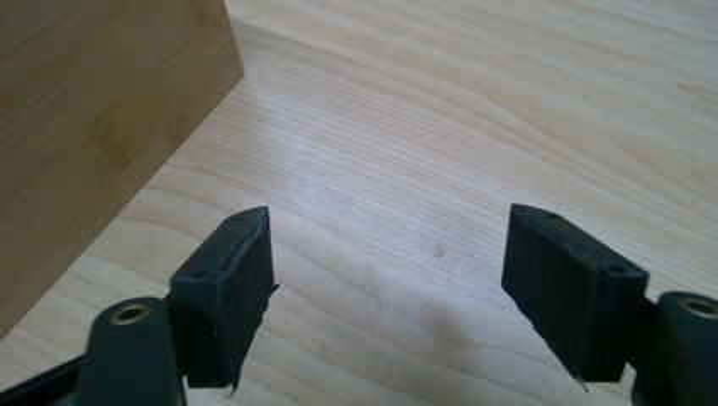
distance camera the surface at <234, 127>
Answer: Its depth is about 16.0 centimetres.
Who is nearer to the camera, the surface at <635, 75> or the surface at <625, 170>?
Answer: The surface at <625, 170> is closer.
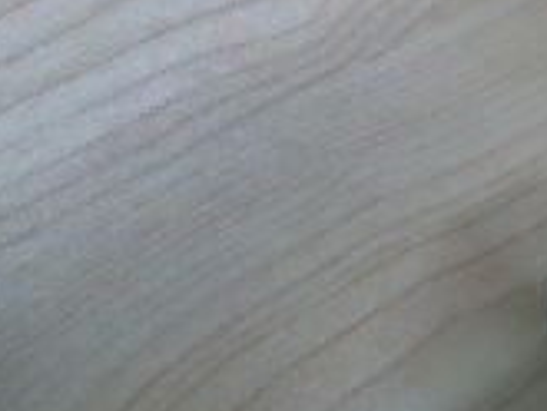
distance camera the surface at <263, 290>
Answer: Its depth is about 9.8 centimetres.
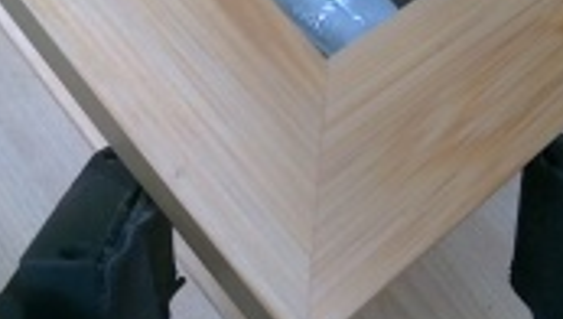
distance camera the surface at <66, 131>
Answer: Its depth is about 23.0 centimetres.
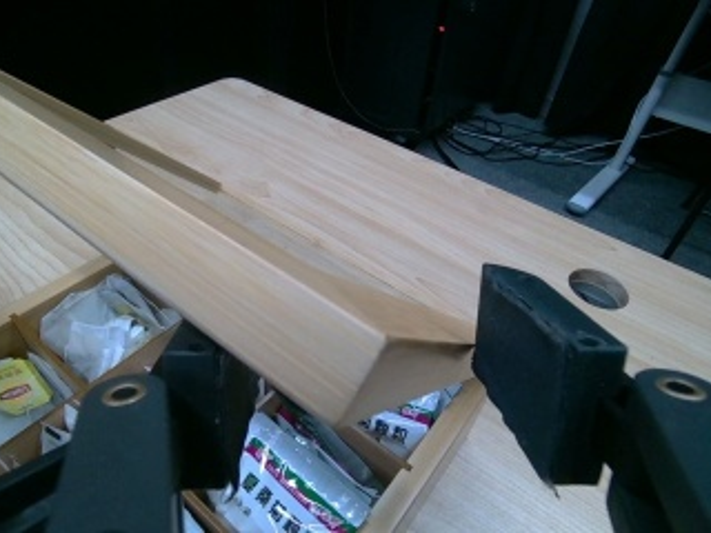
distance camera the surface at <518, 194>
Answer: Its depth is about 176.2 centimetres.
